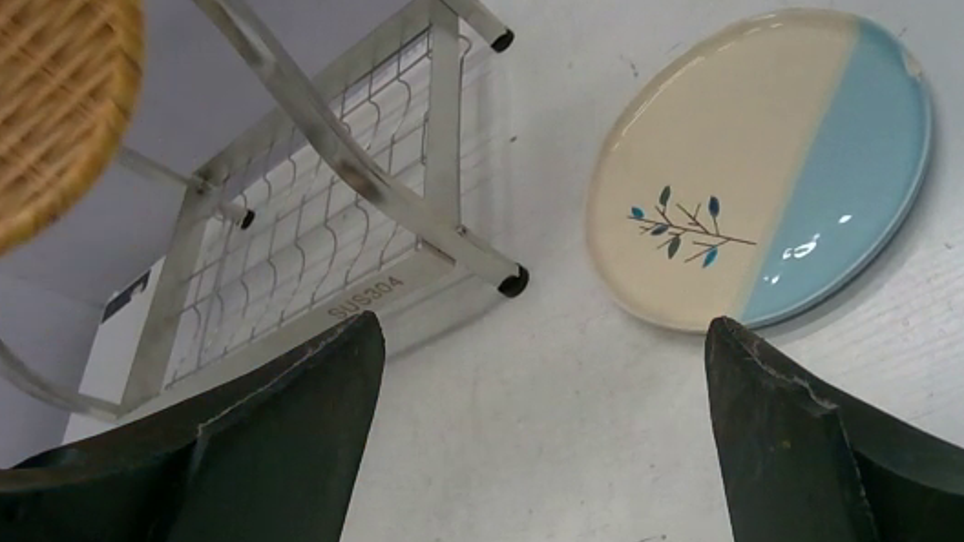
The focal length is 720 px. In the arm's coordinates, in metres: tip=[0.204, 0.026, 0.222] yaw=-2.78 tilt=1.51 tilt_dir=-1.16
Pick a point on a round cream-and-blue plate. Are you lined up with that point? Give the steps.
Round cream-and-blue plate: pixel (764, 166)
Where the gripper would land if it went straight down: (870, 534)
Error right in the image ≈ -0.011 m
Error up in the image ≈ 0.192 m
Image right, in the arm's axes = (cos(yaw), sin(yaw)) = (cos(-2.78), sin(-2.78)) = (-0.935, -0.354)
Image up, in the arm's axes = (-sin(yaw), cos(yaw)) = (0.354, -0.935)
Move = error right × image right + error up × image up = -0.011 × (-0.935, -0.354) + 0.192 × (0.354, -0.935) = (0.078, -0.176) m
Goal = tip + move = (0.204, 0.026) + (0.078, -0.176) = (0.282, -0.150) m
Distance to move = √(0.078² + (-0.176)²) = 0.193 m
Lined up (within 0.02 m)? 0.193 ≥ 0.02, so no
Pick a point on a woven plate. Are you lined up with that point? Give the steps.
Woven plate: pixel (66, 52)
Where the gripper would land if it went straight down: (870, 534)
Error right in the image ≈ -0.132 m
Error up in the image ≈ 0.107 m
Image right, in the arm's axes = (cos(yaw), sin(yaw)) = (cos(-2.78), sin(-2.78)) = (-0.935, -0.354)
Image up, in the arm's axes = (-sin(yaw), cos(yaw)) = (0.354, -0.935)
Move = error right × image right + error up × image up = -0.132 × (-0.935, -0.354) + 0.107 × (0.354, -0.935) = (0.161, -0.053) m
Goal = tip + move = (0.204, 0.026) + (0.161, -0.053) = (0.365, -0.027) m
Distance to move = √(0.161² + (-0.053)²) = 0.169 m
Lined up (within 0.02 m)? 0.169 ≥ 0.02, so no
